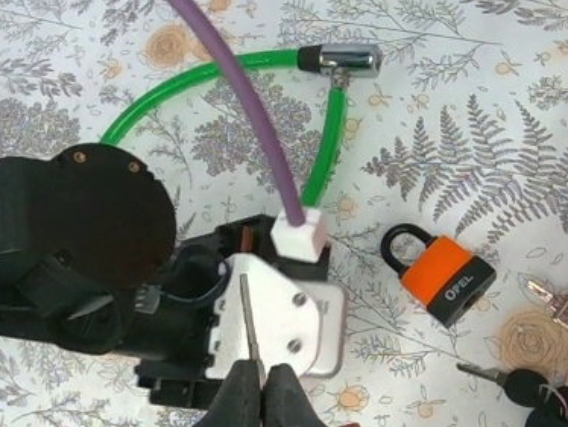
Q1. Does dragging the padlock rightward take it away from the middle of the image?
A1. Yes

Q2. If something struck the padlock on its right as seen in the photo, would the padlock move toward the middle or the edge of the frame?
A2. The middle

